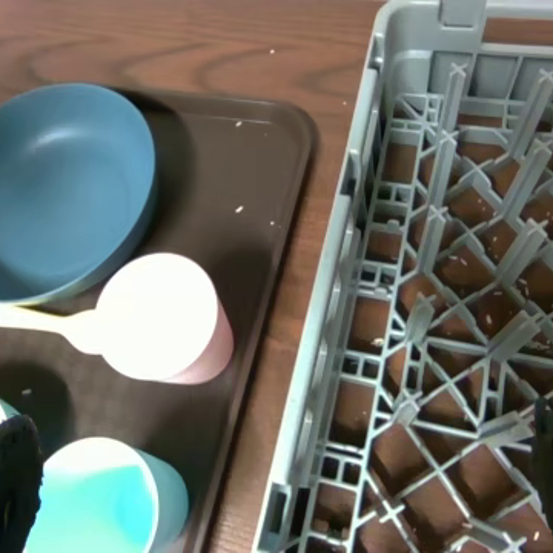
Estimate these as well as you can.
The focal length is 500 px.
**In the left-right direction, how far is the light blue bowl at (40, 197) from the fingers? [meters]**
Roughly 0.214 m left for the light blue bowl at (40, 197).

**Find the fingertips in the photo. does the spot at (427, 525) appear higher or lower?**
In the photo, the spot at (427, 525) appears lower than the fingertips.

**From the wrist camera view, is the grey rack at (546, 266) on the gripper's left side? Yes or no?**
no

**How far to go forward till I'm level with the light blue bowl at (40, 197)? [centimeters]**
About 36.1 cm.

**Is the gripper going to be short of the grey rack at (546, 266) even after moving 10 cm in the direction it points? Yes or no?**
yes

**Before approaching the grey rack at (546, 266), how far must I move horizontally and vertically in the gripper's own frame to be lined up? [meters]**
Aligning the claw with the grey rack at (546, 266) in the tool frame takes 0.186 m right and 0.067 m down.

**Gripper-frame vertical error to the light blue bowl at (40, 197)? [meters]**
For the arm to point straight at the light blue bowl at (40, 197), its up/down shift in gripper coordinates is 0.051 m down.

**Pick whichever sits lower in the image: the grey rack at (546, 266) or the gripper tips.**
The gripper tips are lower in the image.

